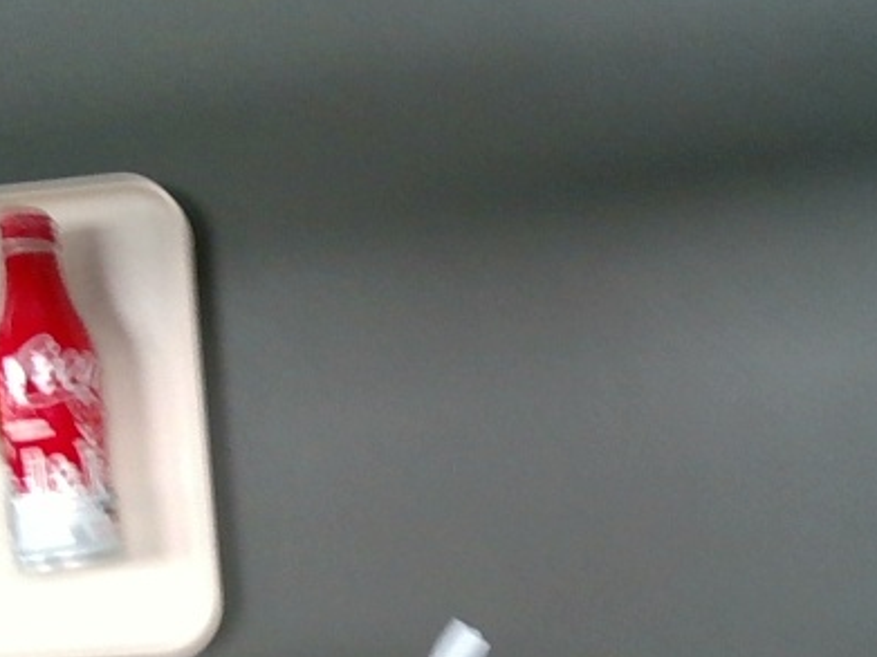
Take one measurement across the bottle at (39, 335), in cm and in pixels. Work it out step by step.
Physical size ≈ 19.1 cm
Endpoints: (23, 210), (69, 568)
Apparent size = √((69 − 23)² + (568 − 210)²) = 361 px
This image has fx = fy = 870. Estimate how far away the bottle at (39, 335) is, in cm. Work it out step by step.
Distance = focal length × physical size ÷ apparent size = 870 × 19.1 ÷ 361 = 46.0 cm
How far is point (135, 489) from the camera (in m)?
0.480
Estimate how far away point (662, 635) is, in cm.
46.9
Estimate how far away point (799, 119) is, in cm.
47.0
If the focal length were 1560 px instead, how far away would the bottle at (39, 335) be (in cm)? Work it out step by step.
Distance = focal length × physical size ÷ apparent size = 1560 × 19.1 ÷ 361 = 82.5 cm
